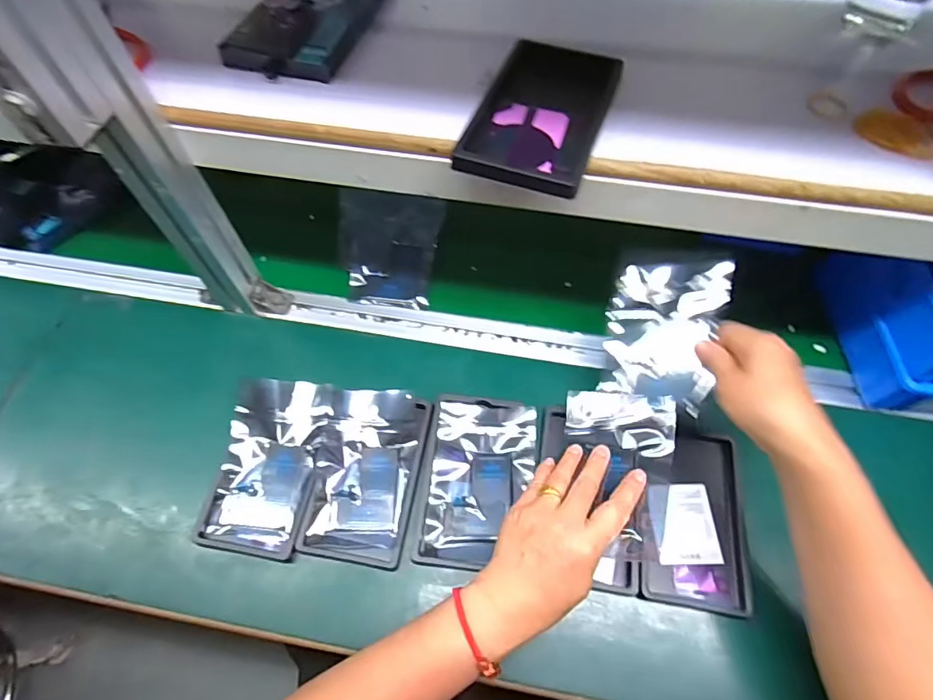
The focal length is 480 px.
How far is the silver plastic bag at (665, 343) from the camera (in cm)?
44.2
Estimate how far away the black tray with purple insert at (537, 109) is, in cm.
37.4
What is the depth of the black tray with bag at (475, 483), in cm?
45.3
